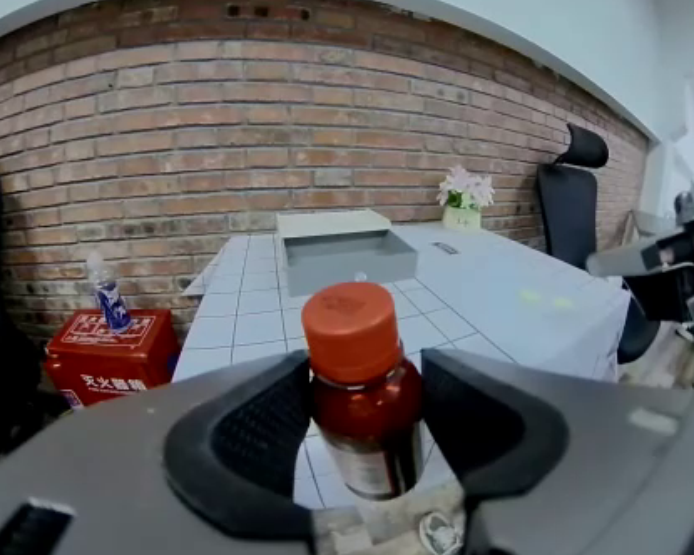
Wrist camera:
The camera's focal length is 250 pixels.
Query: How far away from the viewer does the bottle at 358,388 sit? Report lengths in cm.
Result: 9.7 cm.
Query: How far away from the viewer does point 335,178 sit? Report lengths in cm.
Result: 69.2 cm.
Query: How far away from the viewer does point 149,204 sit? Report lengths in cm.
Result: 58.1 cm.
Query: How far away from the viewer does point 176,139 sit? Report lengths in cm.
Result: 52.8 cm.
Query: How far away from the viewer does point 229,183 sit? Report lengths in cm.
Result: 61.9 cm.
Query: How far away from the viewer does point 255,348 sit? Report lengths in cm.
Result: 31.3 cm.
